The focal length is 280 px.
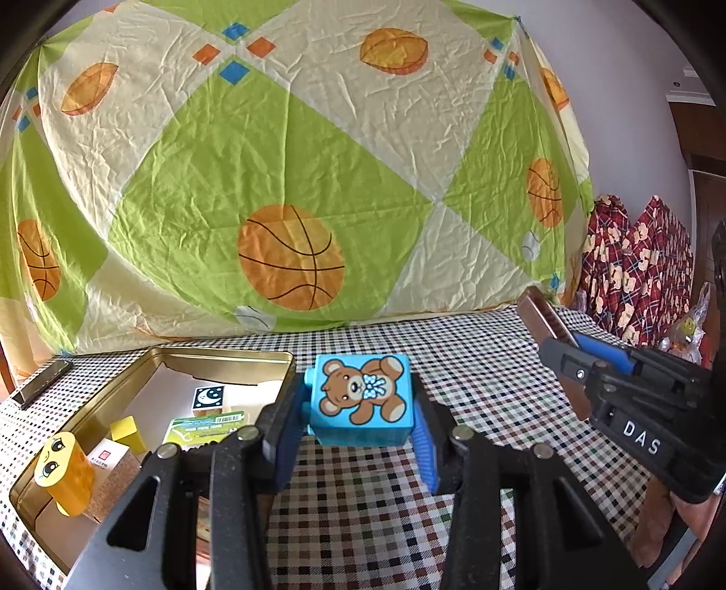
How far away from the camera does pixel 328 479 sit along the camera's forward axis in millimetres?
184

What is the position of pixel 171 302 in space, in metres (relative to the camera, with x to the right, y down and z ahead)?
(-0.292, -0.012, 0.373)

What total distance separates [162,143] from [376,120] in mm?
325

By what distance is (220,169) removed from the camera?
31.6 centimetres

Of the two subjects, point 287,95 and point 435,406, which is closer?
point 435,406

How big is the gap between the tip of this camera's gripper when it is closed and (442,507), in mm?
123

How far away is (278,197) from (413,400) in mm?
343

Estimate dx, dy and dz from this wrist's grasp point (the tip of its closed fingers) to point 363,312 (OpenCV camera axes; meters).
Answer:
(0.014, -0.030, 0.315)

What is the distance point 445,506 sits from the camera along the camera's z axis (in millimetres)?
152

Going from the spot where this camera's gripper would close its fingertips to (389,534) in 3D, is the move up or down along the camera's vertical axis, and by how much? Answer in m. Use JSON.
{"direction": "down", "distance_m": 0.111}

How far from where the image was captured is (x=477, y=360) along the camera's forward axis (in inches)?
13.75

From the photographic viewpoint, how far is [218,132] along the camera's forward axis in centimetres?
29.8

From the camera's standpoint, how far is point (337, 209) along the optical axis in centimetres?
38.0

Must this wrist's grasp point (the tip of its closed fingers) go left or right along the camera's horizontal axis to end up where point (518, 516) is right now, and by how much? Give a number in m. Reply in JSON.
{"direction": "right", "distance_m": 0.046}

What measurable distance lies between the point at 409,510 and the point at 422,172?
43.8 centimetres

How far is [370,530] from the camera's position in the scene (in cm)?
13.9

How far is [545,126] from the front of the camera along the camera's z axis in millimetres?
425

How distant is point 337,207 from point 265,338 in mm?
236

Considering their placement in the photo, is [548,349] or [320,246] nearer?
[548,349]

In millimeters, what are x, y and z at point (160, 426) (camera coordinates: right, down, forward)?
(-194, 117, 209)

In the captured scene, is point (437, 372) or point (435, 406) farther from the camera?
point (437, 372)

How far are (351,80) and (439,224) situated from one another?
28.0 cm

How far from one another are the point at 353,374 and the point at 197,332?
402 mm

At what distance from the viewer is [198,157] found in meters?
0.299

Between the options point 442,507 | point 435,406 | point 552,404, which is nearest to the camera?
point 435,406

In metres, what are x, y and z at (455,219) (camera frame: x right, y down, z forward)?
(0.172, -0.155, 0.434)

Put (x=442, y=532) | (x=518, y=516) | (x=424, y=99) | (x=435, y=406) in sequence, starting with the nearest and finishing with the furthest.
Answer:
(x=518, y=516) → (x=435, y=406) → (x=442, y=532) → (x=424, y=99)
